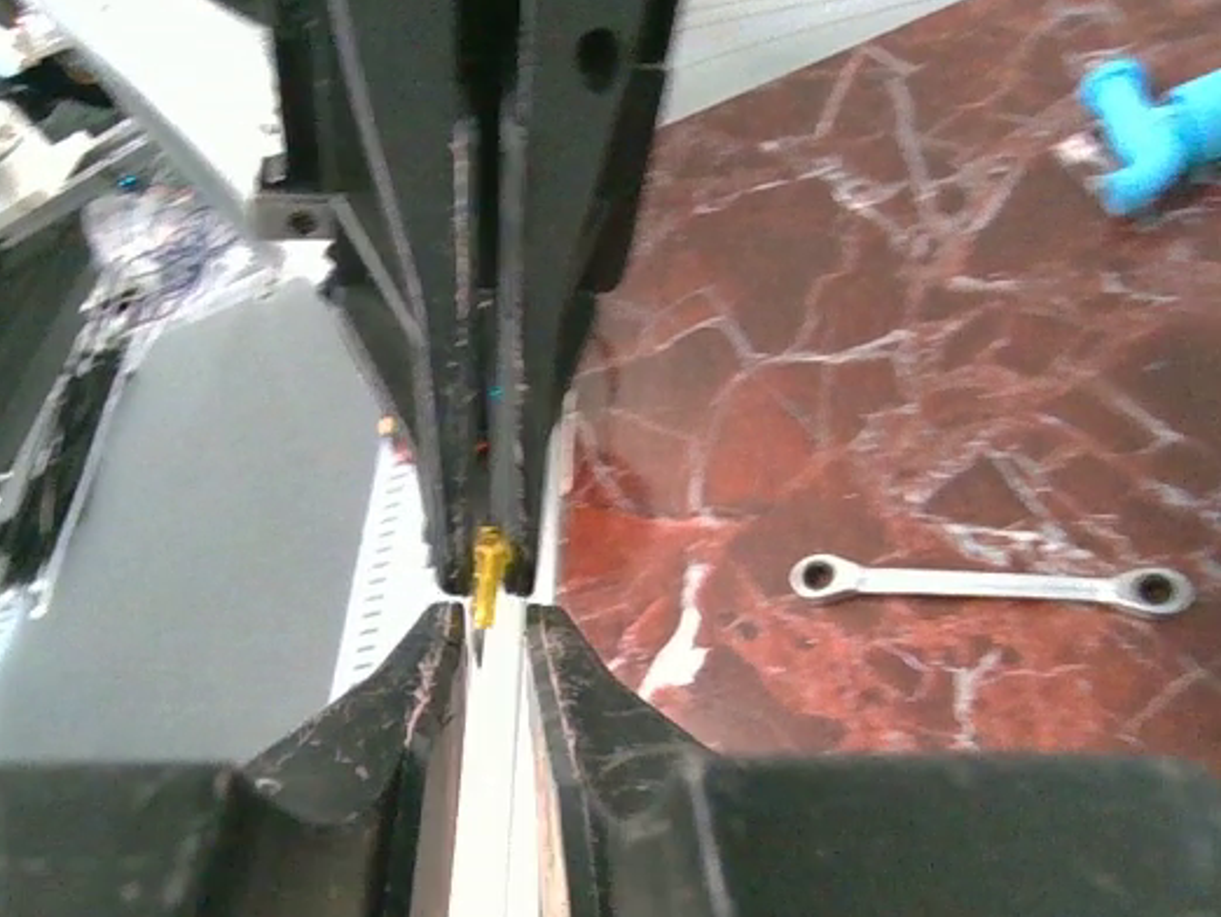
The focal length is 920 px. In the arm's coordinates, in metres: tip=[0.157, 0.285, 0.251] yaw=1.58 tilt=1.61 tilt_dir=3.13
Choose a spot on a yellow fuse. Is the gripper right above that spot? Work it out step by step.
Yellow fuse: pixel (492, 550)
Where the gripper would land: (467, 616)
Offset right in the image ≈ 0.011 m
Offset up in the image ≈ 0.001 m
Image right, in the arm's axes = (cos(yaw), sin(yaw)) = (cos(1.58), sin(1.58)) = (-0.009, 1.000)
Image up, in the arm's axes = (-sin(yaw), cos(yaw)) = (-1.000, -0.009)
Move = offset right · image right + offset up · image up = 0.011 · (-0.009, 1.000) + 0.001 · (-1.000, -0.009) = (-0.001, 0.011) m
Target = tip + move = (0.157, 0.285) + (-0.001, 0.011) = (0.156, 0.296) m
Distance to move = √((-0.001)² + 0.011²) = 0.011 m
Lined up (within 0.02 m)? 0.011 < 0.02, so yes
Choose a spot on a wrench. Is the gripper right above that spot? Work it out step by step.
Wrench: pixel (1154, 593)
Where the gripper would land: (467, 616)
Offset right in the image ≈ 0.154 m
Offset up in the image ≈ 0.110 m
Image right, in the arm's axes = (cos(yaw), sin(yaw)) = (cos(1.58), sin(1.58)) = (-0.009, 1.000)
Image up, in the arm's axes = (-sin(yaw), cos(yaw)) = (-1.000, -0.009)
Move = offset right · image right + offset up · image up = 0.154 · (-0.009, 1.000) + 0.110 · (-1.000, -0.009) = (-0.111, 0.153) m
Target = tip + move = (0.157, 0.285) + (-0.111, 0.153) = (0.046, 0.438) m
Distance to move = √((-0.111)² + 0.153²) = 0.189 m
Lined up (within 0.02 m)? 0.189 ≥ 0.02, so no
